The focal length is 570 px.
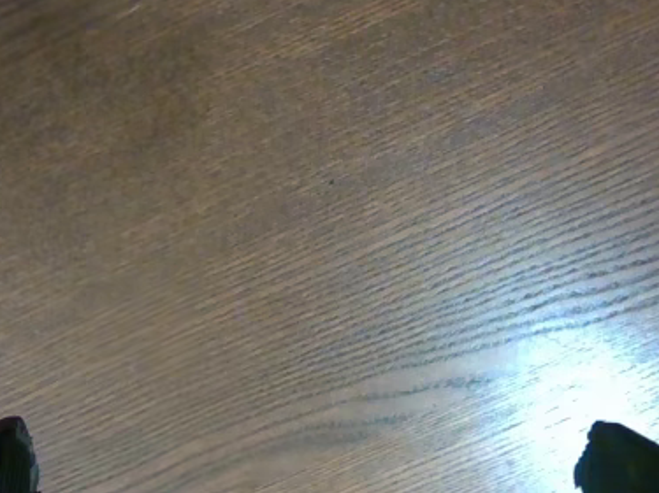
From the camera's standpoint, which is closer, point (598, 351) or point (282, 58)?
point (282, 58)

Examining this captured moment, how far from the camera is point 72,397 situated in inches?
7.87

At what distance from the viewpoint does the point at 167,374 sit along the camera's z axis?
202mm

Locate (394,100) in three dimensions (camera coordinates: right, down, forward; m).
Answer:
(0.021, -0.049, 0.191)

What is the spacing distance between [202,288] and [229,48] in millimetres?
81

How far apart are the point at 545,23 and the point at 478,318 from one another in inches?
4.08

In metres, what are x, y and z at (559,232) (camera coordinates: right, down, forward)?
(0.082, -0.005, 0.207)

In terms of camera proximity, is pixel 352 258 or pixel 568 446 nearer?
pixel 352 258

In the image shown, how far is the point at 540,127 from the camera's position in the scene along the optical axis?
0.649 feet

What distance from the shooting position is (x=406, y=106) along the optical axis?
0.628ft

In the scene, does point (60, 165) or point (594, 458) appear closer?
point (594, 458)

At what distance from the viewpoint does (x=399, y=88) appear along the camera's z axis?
0.623ft

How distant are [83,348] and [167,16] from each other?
11.6 centimetres

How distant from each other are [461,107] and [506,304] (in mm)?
73

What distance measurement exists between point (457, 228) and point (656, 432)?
11.8 centimetres

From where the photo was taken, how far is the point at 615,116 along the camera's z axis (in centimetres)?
20.0

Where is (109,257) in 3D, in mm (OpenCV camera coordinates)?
(-75, 4, 191)

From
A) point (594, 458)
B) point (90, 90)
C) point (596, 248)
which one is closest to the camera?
point (594, 458)

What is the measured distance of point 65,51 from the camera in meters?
0.18

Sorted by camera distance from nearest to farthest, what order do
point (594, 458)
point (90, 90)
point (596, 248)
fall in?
1. point (594, 458)
2. point (90, 90)
3. point (596, 248)

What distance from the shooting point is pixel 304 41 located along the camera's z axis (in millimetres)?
184

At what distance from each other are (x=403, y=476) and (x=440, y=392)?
3.7cm

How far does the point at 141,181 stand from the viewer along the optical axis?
187mm
